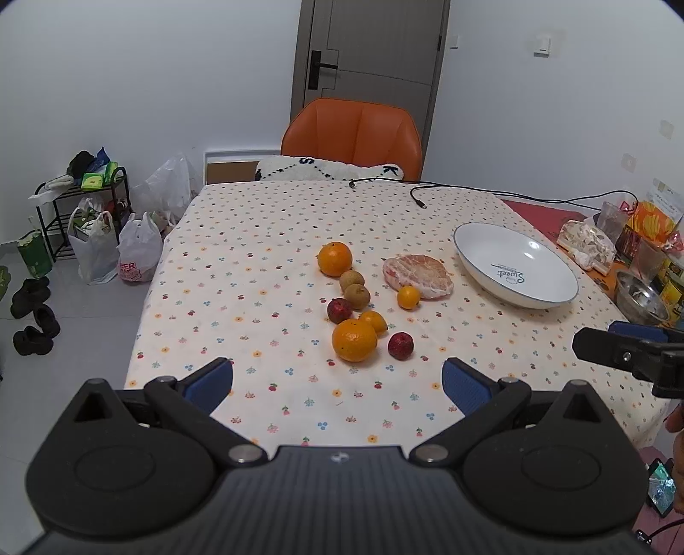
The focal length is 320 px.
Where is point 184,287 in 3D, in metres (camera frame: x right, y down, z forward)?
(-0.178, 0.002, 0.335)

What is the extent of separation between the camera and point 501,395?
0.08 meters

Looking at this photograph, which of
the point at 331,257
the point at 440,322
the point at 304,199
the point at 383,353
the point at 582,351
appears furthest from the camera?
the point at 304,199

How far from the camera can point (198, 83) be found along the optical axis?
136.8 cm

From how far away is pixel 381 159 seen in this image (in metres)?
1.04

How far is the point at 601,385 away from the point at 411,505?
0.38 m

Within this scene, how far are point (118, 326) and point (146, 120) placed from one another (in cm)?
115.5

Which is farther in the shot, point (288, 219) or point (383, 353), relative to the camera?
point (288, 219)

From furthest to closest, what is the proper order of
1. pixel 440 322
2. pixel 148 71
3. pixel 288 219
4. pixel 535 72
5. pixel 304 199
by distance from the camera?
1. pixel 148 71
2. pixel 535 72
3. pixel 304 199
4. pixel 288 219
5. pixel 440 322

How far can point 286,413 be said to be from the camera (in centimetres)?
23.2

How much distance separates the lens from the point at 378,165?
3.337 feet

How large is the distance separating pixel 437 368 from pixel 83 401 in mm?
278

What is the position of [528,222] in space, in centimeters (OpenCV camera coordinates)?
(45.3, -15.1, 65.6)

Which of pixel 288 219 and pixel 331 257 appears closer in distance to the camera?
pixel 331 257

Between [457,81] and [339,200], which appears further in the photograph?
[457,81]

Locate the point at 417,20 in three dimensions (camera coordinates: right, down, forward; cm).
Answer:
(46.6, -158.6, 136.8)

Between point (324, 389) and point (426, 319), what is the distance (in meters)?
0.14

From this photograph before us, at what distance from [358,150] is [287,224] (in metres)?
0.71

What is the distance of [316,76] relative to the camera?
4.928 ft

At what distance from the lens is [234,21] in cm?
119.7

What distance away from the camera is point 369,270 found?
401 millimetres

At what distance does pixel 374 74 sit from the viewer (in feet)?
5.11

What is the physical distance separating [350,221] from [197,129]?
1.52 m
